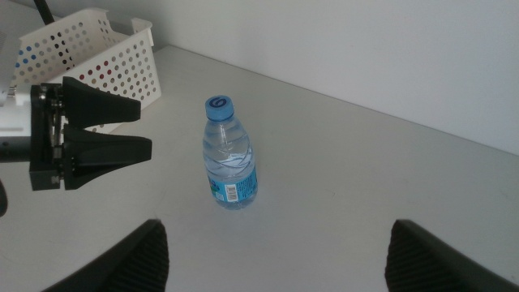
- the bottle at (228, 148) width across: 5.9 centimetres
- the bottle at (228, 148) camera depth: 42.7 centimetres
